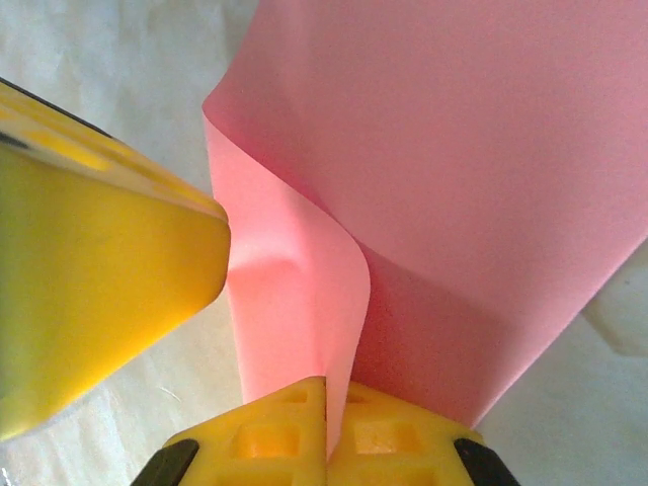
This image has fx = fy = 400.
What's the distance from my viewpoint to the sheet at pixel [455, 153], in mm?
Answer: 77 mm.
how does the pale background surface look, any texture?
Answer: It has a faint mottled, slightly wrinkled look.
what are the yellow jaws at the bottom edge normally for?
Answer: gripping and holding objects
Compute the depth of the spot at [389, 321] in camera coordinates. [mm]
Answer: 86 mm.
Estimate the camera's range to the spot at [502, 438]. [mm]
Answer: 75 mm.
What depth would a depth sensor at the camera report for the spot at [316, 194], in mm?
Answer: 94 mm.
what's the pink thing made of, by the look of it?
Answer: It looks like paper or thin card.
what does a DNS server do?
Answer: translates domain names to IP addresses
